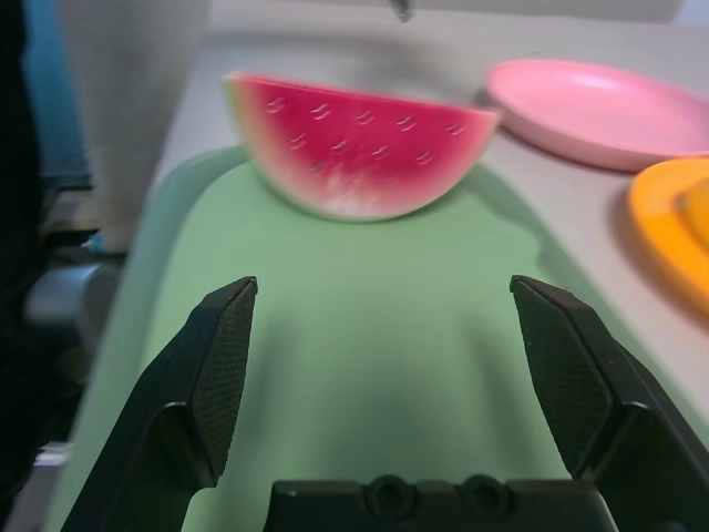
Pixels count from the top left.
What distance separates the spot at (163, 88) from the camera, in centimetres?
86.0 centimetres

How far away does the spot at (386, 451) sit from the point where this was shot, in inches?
6.0 inches

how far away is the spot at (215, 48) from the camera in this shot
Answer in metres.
0.415 metres

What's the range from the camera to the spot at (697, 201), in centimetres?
25.7 centimetres

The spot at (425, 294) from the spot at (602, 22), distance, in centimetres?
74.0 centimetres

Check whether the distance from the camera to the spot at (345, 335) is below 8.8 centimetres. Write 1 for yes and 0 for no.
0

